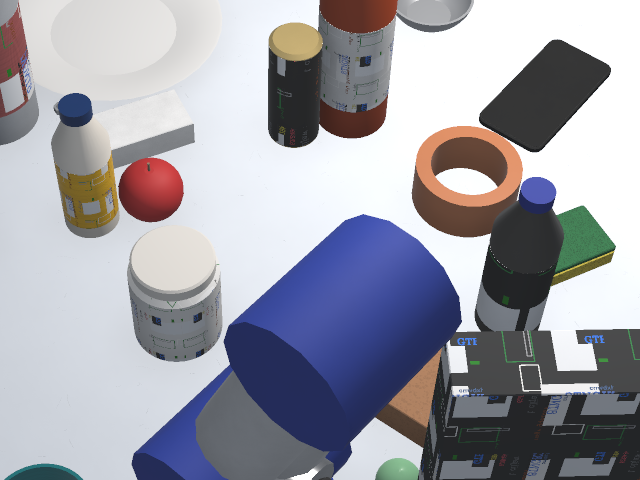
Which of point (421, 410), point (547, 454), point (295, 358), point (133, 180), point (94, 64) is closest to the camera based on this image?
point (295, 358)

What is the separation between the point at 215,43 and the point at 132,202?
0.838 ft

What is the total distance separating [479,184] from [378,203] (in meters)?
0.108

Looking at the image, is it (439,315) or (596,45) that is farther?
(596,45)

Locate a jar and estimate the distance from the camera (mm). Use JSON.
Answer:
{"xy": [175, 293], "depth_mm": 1164}

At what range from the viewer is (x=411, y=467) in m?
1.149

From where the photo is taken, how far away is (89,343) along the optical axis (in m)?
1.258

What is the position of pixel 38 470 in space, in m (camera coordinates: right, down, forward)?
(-0.221, 0.181, 1.067)

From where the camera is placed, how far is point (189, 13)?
1520 millimetres

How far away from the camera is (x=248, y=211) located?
53.58 inches

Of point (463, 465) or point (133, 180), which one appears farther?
point (133, 180)

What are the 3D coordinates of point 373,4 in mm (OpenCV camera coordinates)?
(50, -222, 1281)

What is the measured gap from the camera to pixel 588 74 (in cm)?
148.3

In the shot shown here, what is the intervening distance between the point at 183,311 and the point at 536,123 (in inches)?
18.44

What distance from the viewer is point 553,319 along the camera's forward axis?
129.2 centimetres

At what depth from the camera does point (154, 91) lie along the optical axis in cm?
143.4

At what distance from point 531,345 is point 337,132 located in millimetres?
527

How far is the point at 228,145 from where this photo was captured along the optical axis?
4.640 ft
